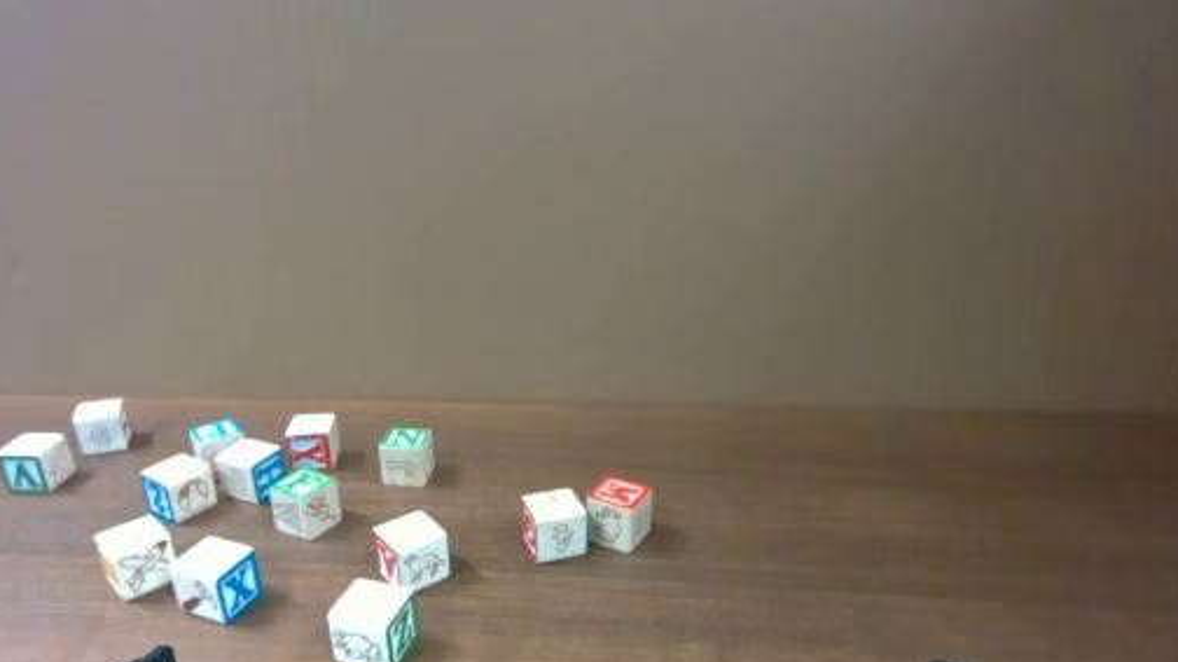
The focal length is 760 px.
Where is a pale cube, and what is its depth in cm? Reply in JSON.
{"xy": [136, 548], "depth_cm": 39.4}
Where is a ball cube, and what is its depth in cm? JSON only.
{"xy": [36, 466], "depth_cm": 49.4}
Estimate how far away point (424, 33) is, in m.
0.521
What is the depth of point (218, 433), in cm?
51.5
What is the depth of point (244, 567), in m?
0.386
